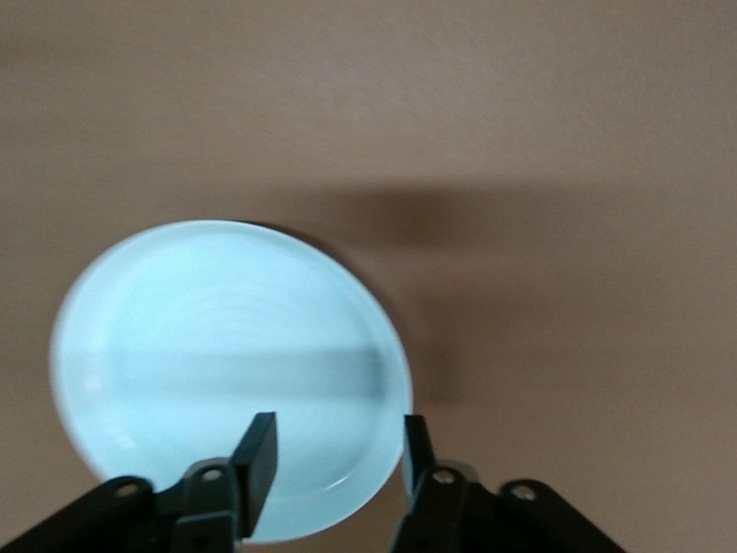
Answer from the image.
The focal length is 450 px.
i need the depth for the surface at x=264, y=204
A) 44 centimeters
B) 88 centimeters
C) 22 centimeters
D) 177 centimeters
C
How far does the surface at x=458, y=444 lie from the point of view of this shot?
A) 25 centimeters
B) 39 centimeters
A
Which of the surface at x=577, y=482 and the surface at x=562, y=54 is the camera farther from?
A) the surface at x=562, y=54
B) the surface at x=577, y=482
B
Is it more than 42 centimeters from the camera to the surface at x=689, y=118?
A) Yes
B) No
B
